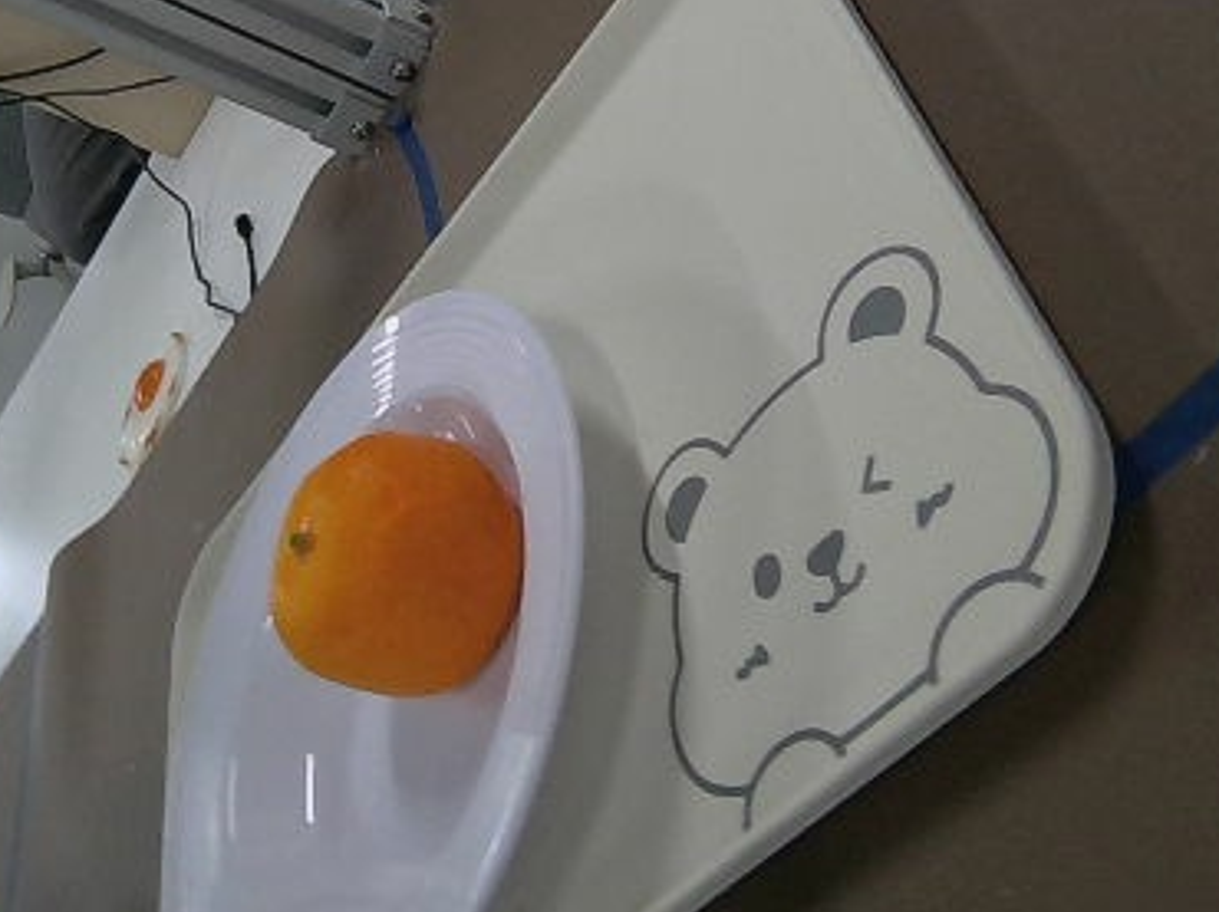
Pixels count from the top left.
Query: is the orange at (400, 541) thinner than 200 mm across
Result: yep
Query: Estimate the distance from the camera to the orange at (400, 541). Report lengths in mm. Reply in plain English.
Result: Around 409 mm.
